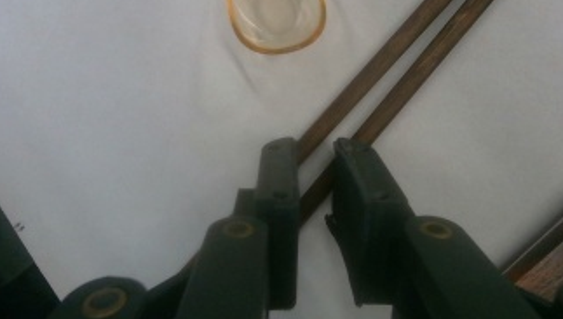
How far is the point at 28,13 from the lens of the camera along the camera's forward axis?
0.117 metres

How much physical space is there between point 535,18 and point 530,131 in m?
0.035

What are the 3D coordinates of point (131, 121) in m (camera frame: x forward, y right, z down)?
(0.118, -0.047, -0.012)

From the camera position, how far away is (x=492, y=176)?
11.6 centimetres

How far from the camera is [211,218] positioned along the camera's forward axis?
4.68 inches

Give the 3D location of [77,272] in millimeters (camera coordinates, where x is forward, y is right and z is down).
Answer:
(121, -65, 36)

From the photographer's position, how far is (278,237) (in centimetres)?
7.0

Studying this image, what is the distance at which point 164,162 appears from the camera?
0.118m

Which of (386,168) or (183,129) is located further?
(183,129)

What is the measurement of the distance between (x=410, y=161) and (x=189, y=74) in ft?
0.241

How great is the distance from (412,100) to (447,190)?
30mm

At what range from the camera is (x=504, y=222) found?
0.383 ft

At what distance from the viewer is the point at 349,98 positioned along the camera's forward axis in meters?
0.115

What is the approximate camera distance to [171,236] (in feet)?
0.392

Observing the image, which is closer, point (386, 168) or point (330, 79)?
point (386, 168)

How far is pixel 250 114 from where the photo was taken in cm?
11.7

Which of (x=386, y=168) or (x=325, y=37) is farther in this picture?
(x=325, y=37)

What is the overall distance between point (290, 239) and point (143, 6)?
0.090 metres

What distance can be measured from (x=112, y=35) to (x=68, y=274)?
77 mm

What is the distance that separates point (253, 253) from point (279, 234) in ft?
0.038

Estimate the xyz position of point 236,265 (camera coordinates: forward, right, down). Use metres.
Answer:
(0.056, -0.007, 0.015)
